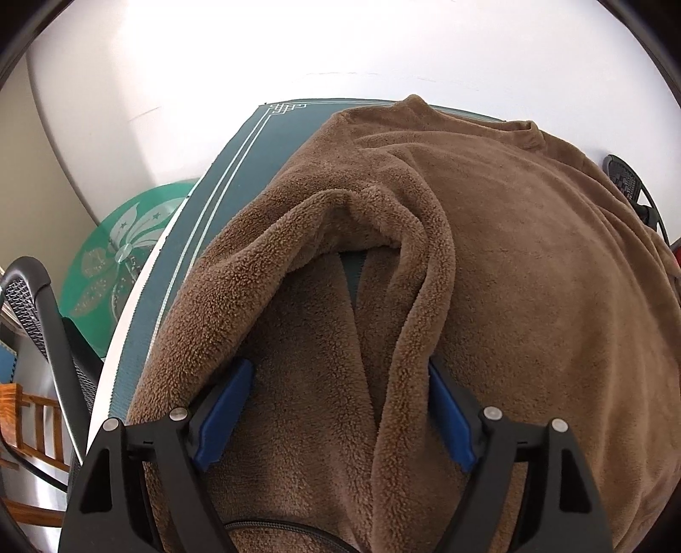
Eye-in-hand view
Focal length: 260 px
(1) Range to the brown fleece sweater near column 510, row 263?
(A) 238 millimeters
(B) 164 millimeters
(C) 113 millimeters
Solution: B
(2) What distance is the teal mat near column 238, row 170 from the camera at?
(A) 1129 millimeters
(B) 530 millimeters
(C) 2406 millimeters
(D) 249 millimeters
Solution: D
(3) Work out how far the point at column 473, row 231 is from the camera's viewpoint.
(A) 332 millimeters
(B) 180 millimeters
Solution: B
(4) Please determine how far apart the teal mat near column 238, row 170 and the brown fleece sweater near column 510, row 263 are.
(A) 272 millimeters
(B) 527 millimeters
Solution: A
(5) What's the camera depth reading for the point at column 272, row 497?
(A) 84 millimeters
(B) 131 millimeters
Solution: A
(6) What is the depth value of the point at column 164, row 253?
(A) 178 millimeters
(B) 304 millimeters
Solution: A
(7) How far is the point at column 336, row 278 from where the picture was taken?
(A) 142 millimeters
(B) 282 millimeters
Solution: A
(8) From the camera, how far is the point at column 290, row 69?
(A) 796 millimeters
(B) 390 millimeters
Solution: B
